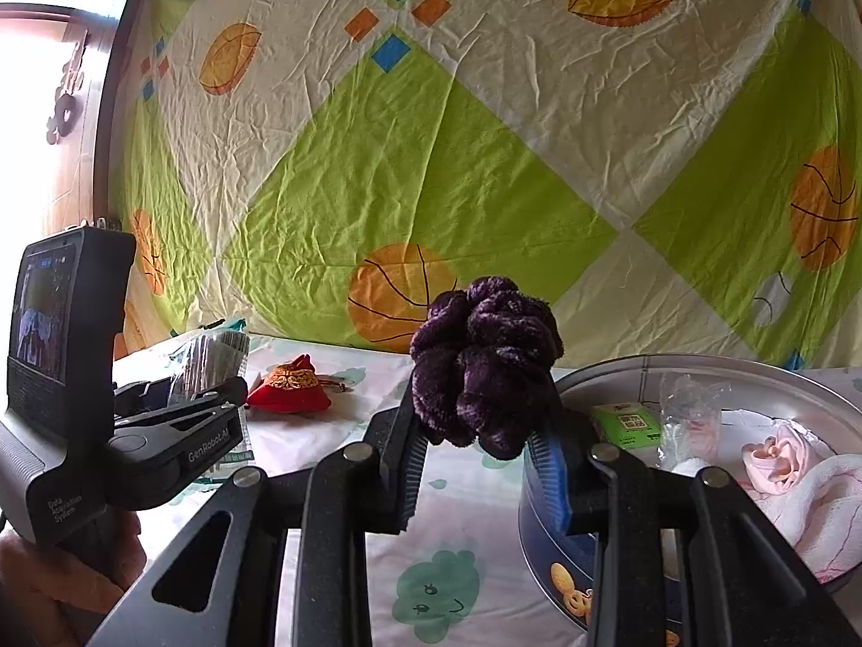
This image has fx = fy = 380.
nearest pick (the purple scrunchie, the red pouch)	purple scrunchie
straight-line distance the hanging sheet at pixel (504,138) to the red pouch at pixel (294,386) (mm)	330
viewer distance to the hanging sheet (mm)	372
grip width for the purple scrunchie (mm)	44
